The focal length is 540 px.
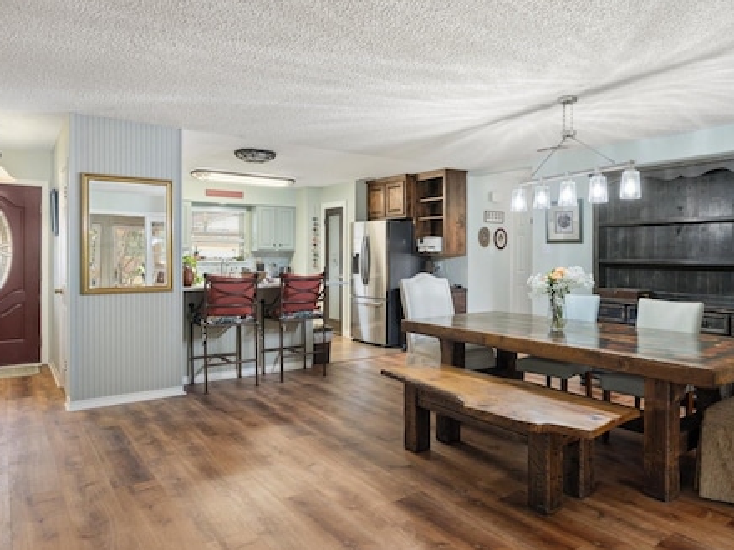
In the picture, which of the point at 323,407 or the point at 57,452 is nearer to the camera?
the point at 57,452

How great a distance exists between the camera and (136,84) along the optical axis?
11.7 feet

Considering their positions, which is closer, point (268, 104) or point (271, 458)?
point (271, 458)

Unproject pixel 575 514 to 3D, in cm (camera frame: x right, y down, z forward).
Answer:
(99, 113, 250)

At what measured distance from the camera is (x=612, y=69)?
9.65ft

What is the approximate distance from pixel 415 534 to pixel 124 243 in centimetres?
340

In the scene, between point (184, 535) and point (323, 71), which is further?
point (323, 71)

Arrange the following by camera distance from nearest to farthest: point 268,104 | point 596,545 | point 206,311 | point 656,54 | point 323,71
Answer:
point 596,545, point 656,54, point 323,71, point 268,104, point 206,311

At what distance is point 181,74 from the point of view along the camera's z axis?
3339 mm

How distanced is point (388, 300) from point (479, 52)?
175 inches

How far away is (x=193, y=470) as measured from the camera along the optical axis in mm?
3218

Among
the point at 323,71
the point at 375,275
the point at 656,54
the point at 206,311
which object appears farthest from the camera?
the point at 375,275

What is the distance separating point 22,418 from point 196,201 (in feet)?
15.8

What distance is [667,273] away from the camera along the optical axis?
4.61 metres

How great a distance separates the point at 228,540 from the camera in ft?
7.99

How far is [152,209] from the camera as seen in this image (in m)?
4.73

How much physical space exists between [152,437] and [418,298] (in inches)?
83.0

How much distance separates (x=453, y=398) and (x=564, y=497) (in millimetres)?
727

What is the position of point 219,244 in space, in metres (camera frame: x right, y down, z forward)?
(-2.31, -0.49, 9.04)

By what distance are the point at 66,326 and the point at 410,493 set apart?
3359 mm

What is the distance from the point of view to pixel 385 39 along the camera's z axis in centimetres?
269

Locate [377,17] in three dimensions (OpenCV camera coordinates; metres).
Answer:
(0.05, -1.17, 2.45)

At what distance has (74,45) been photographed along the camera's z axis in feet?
9.64
